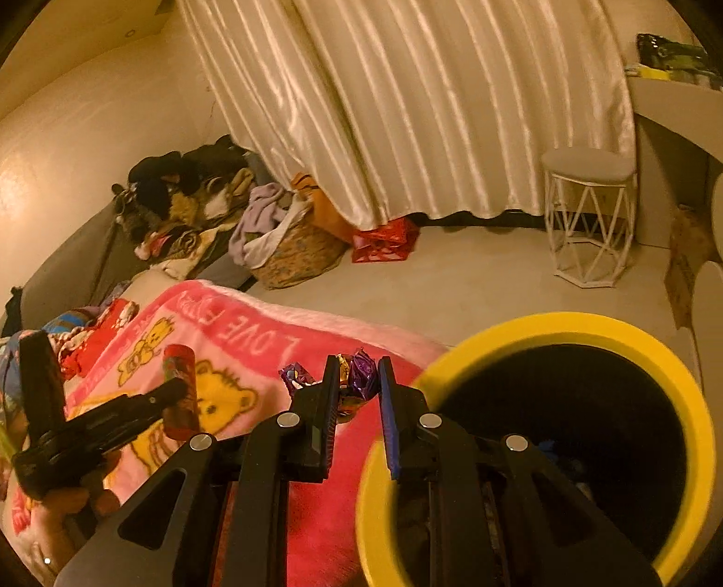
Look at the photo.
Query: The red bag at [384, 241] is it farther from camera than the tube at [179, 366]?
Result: Yes
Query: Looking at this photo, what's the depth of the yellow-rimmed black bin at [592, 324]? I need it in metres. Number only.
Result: 0.18
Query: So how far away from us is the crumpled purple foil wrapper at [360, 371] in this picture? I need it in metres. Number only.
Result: 0.13
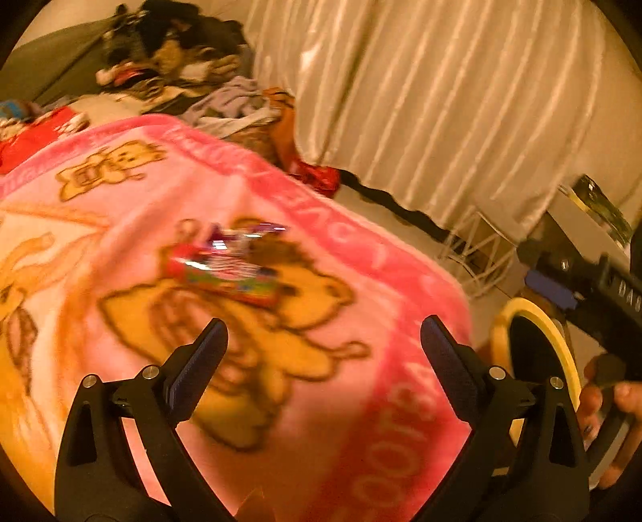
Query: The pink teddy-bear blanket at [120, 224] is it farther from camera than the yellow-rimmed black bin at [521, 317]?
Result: No
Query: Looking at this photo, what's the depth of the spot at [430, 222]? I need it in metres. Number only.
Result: 1.37
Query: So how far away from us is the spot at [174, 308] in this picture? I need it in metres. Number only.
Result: 0.17
